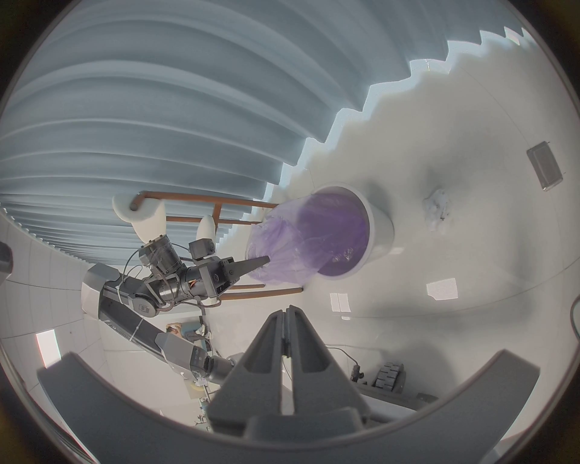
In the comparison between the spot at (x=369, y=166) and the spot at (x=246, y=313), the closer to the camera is the spot at (x=369, y=166).
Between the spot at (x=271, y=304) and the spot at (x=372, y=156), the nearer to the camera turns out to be the spot at (x=372, y=156).
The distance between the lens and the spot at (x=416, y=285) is 14.4 in.
